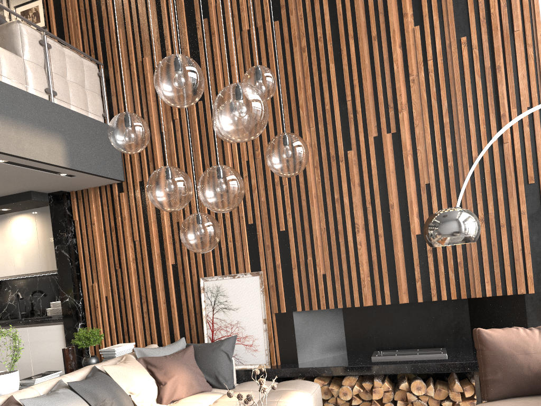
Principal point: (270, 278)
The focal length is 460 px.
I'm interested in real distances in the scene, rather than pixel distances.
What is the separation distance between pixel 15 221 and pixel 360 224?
14.4 ft

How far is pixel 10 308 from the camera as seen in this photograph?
6.57 meters

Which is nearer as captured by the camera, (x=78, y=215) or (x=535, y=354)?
(x=535, y=354)

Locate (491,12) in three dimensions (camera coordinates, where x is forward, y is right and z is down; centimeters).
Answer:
(401, 192, -231)

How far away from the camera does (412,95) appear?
14.0ft

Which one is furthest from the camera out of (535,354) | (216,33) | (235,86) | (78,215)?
(78,215)

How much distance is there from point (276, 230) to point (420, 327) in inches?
71.3

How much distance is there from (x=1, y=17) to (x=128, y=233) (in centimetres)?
228

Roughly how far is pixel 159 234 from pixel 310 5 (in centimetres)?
281

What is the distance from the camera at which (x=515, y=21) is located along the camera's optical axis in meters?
3.98

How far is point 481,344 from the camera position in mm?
3251

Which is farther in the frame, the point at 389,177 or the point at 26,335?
the point at 26,335

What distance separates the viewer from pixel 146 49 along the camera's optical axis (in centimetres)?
511

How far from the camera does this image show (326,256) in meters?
4.61

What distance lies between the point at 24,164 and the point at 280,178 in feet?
7.83

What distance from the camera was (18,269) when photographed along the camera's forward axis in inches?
234

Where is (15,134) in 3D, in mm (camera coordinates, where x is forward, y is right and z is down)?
(3889, -2148, -1213)

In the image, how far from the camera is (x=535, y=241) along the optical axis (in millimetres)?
4042

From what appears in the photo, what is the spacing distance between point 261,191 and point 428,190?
1.64 meters

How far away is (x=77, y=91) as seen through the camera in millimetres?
4797

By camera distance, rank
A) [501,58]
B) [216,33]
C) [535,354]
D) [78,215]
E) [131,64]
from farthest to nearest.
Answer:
[78,215] → [131,64] → [216,33] → [501,58] → [535,354]

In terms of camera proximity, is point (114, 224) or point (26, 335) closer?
point (114, 224)

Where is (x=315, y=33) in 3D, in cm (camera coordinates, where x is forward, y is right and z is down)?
(454, 44, -240)
